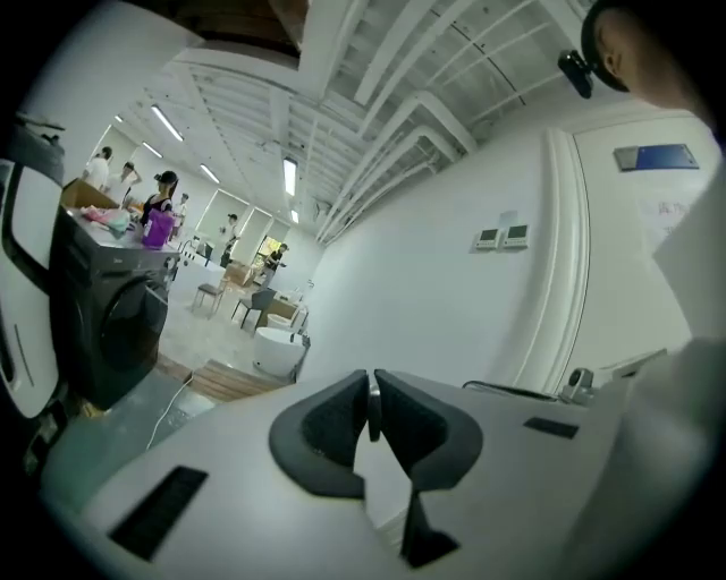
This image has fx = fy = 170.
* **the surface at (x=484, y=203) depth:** 61.5 centimeters.
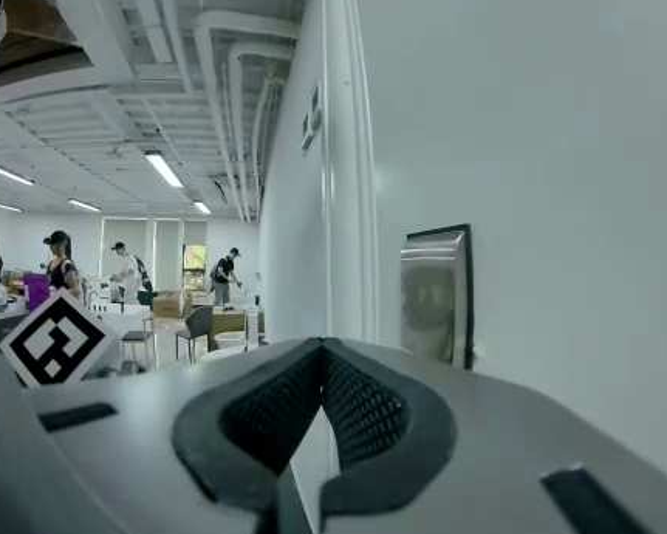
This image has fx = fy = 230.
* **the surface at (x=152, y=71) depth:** 98.4 centimeters.
